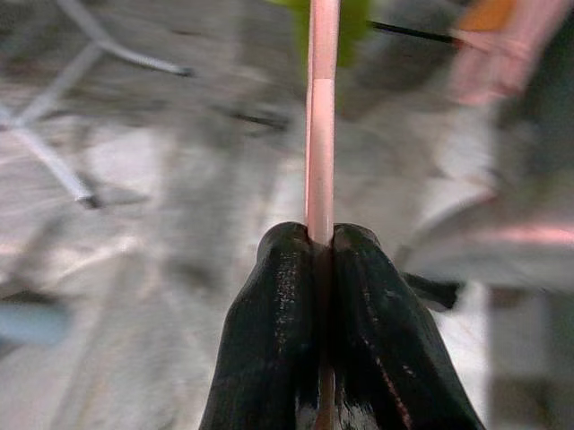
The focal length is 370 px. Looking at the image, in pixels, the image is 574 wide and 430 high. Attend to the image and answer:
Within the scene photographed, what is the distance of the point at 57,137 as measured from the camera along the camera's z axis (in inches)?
39.81

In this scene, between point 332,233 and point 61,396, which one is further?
point 61,396

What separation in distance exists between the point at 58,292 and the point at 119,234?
0.19 metres

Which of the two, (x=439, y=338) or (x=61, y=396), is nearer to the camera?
(x=439, y=338)

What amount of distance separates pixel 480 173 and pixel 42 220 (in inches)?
44.84

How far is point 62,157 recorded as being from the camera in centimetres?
98.4

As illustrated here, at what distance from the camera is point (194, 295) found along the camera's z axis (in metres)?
0.85

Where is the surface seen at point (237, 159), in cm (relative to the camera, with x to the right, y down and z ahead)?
(-14.4, -14.5, 98.1)

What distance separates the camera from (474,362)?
0.82m

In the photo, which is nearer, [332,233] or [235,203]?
[332,233]

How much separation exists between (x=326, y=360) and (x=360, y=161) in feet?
3.18

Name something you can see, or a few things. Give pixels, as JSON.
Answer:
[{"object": "thin pink hanger", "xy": [320, 125]}]

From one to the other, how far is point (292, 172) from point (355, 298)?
3.006ft

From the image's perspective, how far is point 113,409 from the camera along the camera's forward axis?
0.76 m

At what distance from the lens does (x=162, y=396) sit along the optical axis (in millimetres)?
766

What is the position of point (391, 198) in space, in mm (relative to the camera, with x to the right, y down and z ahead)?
(260, -40, 948)

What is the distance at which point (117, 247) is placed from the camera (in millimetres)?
889

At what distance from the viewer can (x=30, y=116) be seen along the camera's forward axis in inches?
40.55
